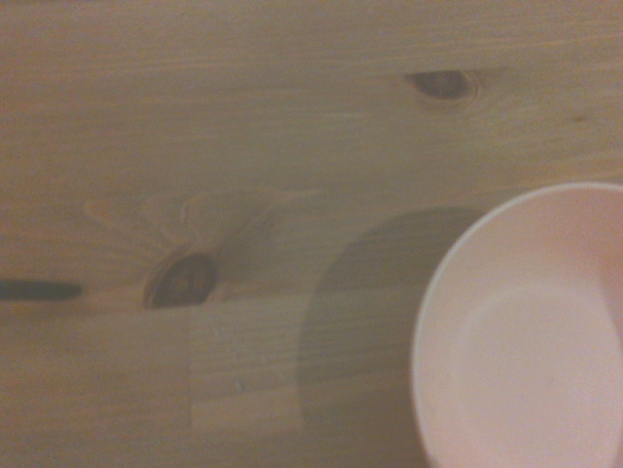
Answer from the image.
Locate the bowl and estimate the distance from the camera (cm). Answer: (531,341), 23.7 cm
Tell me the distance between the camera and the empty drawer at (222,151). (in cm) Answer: empty drawer not visible
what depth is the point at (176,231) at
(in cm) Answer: 24.5 cm
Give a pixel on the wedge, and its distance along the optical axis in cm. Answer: not visible
